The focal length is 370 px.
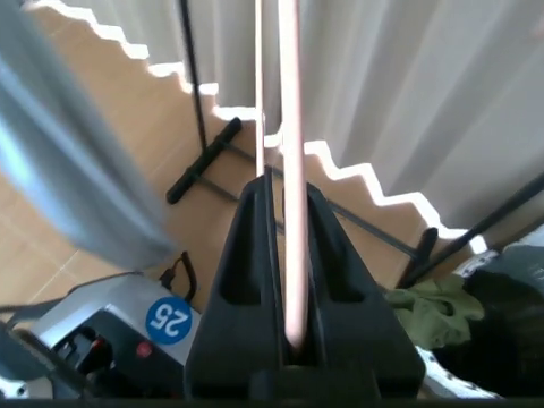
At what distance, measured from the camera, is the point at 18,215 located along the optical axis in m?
1.074

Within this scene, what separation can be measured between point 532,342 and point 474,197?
39.1 centimetres

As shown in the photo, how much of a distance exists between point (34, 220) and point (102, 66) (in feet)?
2.076

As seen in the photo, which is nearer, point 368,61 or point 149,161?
point 368,61

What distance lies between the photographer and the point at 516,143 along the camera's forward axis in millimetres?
859

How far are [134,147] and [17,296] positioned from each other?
0.557 meters

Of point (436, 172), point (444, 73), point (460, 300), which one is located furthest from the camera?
point (436, 172)

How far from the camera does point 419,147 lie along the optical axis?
3.371ft

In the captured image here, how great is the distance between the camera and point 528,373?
0.885 m

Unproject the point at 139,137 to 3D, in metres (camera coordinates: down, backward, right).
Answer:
(-0.223, -1.217, -0.444)

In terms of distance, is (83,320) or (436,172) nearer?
(83,320)

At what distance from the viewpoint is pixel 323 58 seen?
91.4cm

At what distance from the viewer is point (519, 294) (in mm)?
946

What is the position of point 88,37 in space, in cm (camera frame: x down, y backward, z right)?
(-64.6, -138.3, -71.0)

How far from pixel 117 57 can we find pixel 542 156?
1.371 meters

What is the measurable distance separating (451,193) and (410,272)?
0.279m

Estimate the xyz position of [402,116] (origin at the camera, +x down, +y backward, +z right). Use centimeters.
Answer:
(-22.8, -97.0, 34.0)

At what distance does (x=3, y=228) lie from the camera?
1.056 meters

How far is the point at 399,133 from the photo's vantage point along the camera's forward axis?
103.1 cm

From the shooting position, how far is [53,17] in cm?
141.8

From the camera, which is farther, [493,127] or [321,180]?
[321,180]

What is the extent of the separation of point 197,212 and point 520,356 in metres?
0.921

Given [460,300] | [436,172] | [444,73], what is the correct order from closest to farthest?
[460,300]
[444,73]
[436,172]
